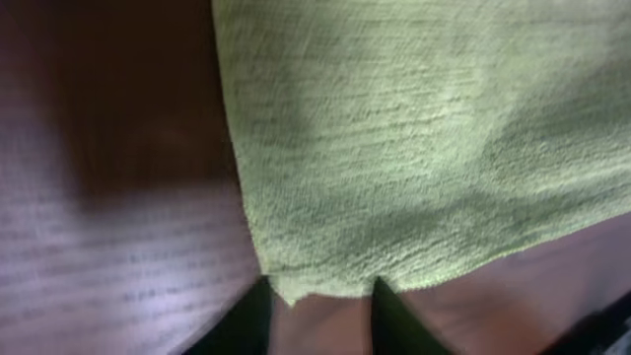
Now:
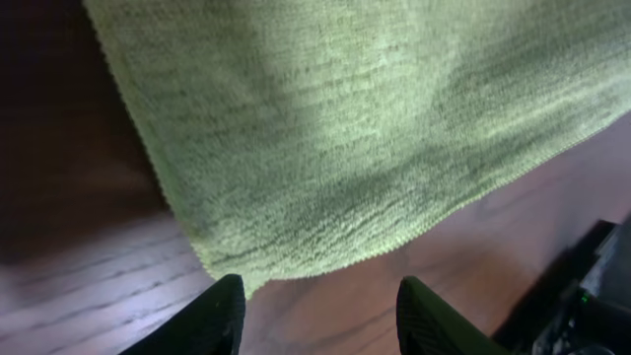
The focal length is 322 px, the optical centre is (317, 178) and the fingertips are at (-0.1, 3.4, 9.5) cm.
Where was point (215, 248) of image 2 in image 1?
[275, 257]
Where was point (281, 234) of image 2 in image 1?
[333, 255]
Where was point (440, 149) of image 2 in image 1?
[487, 197]
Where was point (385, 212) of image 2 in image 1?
[428, 249]
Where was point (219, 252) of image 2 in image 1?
[278, 262]
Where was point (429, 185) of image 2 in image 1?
[473, 230]
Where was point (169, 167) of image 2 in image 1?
[252, 183]
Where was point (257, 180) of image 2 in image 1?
[320, 203]
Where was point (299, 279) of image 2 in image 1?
[340, 298]
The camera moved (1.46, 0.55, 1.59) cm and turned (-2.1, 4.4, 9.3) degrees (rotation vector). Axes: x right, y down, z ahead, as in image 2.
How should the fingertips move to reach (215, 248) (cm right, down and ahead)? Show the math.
In image 1: (275, 257)
Lens distortion: small
With the camera's turn undone = (275, 257) rotated by (2.1, -4.4, -9.3) degrees = (263, 253)
Disparity in x = 263 - 215 = 48 px
Pixels from centre = 263 - 317 = -54 px
Depth = (focal length * move right - pixels from centre * move ahead) / disparity = (322 * 1.46 - (-54) * 1.59) / 48 = (470.12 - (-85.86)) / 48 = 555.98 / 48 = 11.6 cm
Right of the camera = (x - centre x) * depth / focal length = (215 - 317) * 11.6 / 322 = -3.7 cm
Down from the camera = (y - centre y) * depth / focal length = (248 - 178) * 11.6 / 322 = 2.5 cm
From the fingertips = (right, down, depth) - fingertips = (-3.7, 2.5, 11.6) - (-0.1, 3.4, 9.5) = (-3.6, -0.9, 2.1) cm
Is that point where the fingertips would close? no
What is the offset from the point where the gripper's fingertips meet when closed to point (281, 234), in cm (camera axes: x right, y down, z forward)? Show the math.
In image 1: (333, 255)
Lens distortion: small
With the camera's turn undone = (333, 255) rotated by (2.1, -4.4, -9.3) degrees = (319, 241)
Disparity in x = 319 - 281 = 38 px
Pixels from centre = 319 - 317 = 2 px
Depth = (focal length * move right - pixels from centre * move ahead) / disparity = (322 * 1.46 - 2 * 1.59) / 38 = (470.12 - 3.18) / 38 = 466.94 / 38 = 12.3 cm
Right of the camera = (x - centre x) * depth / focal length = (281 - 317) * 12.3 / 322 = -1.4 cm
Down from the camera = (y - centre y) * depth / focal length = (234 - 178) * 12.3 / 322 = 2.1 cm
From the fingertips = (right, down, depth) - fingertips = (-1.4, 2.1, 12.3) - (-0.1, 3.4, 9.5) = (-1.3, -1.3, 2.8) cm
Is that point where the fingertips would close? no
